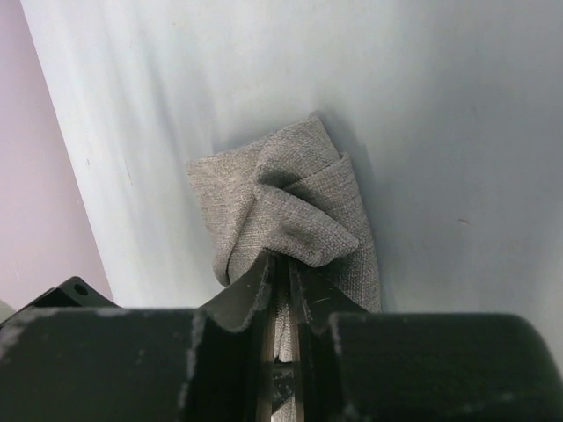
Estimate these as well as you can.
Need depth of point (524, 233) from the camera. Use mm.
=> 92 millimetres
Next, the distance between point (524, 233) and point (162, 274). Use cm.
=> 30.4 centimetres
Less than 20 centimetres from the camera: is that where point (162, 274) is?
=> no
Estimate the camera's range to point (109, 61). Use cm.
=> 27.9 centimetres
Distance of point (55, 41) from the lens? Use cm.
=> 38.5 centimetres
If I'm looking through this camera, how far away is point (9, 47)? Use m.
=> 0.466 metres
